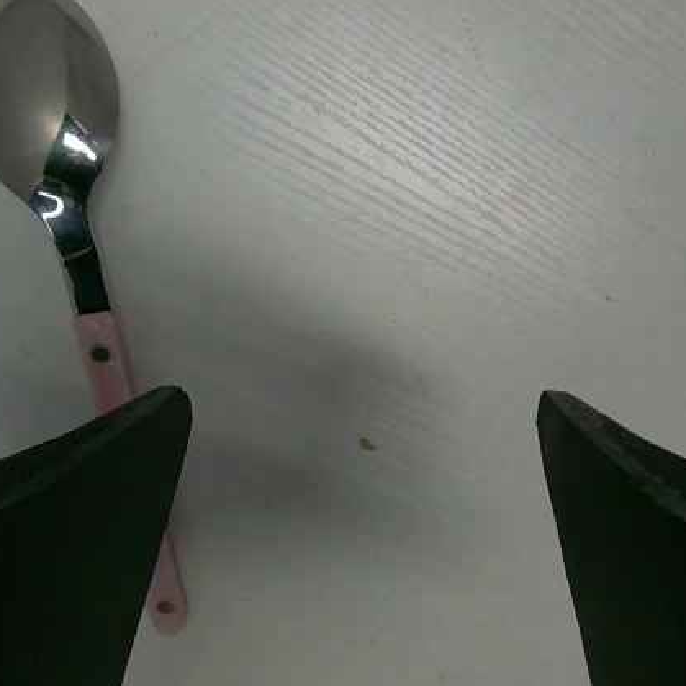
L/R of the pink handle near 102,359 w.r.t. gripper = left
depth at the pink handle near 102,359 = 199 millimeters
